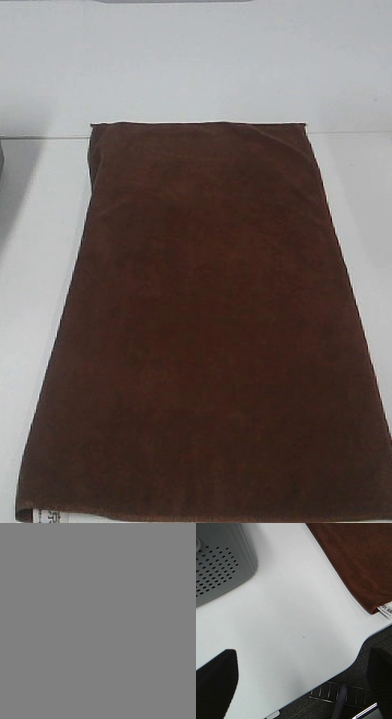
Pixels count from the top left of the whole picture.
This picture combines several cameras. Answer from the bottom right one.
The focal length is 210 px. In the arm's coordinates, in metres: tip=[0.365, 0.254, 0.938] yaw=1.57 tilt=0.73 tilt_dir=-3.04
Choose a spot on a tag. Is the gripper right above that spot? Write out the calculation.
Tag: pixel (386, 610)
Spot straight below the gripper: (310, 678)
Offset right in the picture: about 0.128 m
Offset up in the picture: about 0.109 m
Picture right, in the arm's axes = (cos(yaw), sin(yaw)) = (cos(1.57), sin(1.57)) = (0.001, 1.000)
Picture up, in the arm's axes = (-sin(yaw), cos(yaw)) = (-1.000, 0.001)
Move = offset right * picture right + offset up * picture up = 0.128 * (0.001, 1.000) + 0.109 * (-1.000, 0.001) = (-0.109, 0.128) m
New position = tip + move = (0.365, 0.254) + (-0.109, 0.128) = (0.256, 0.382) m
Length of the move = sqrt((-0.109)^2 + 0.128^2) = 0.168 m
Lined up (within 0.02 m)? 0.168 >= 0.02, so no
